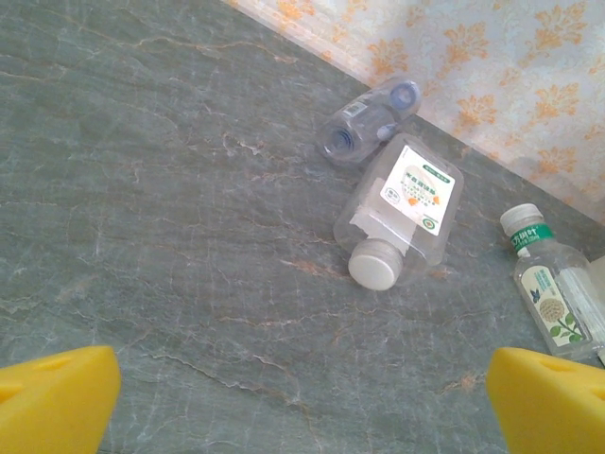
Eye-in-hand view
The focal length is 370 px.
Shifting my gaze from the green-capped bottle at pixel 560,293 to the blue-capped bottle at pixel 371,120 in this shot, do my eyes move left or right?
Left
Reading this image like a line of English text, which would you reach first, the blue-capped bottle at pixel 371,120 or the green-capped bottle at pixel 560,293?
The blue-capped bottle
